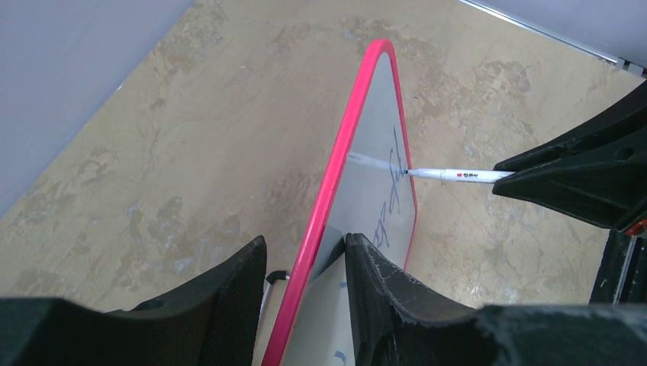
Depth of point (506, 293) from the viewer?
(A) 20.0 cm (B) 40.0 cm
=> B
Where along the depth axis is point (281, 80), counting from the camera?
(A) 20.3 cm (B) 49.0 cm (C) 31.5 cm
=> B
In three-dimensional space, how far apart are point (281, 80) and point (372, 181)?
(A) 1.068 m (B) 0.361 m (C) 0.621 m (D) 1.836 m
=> B
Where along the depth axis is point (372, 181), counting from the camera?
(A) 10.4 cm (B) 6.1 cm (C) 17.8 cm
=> C
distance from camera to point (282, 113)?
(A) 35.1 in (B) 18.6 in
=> B
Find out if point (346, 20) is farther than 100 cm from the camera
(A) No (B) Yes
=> A
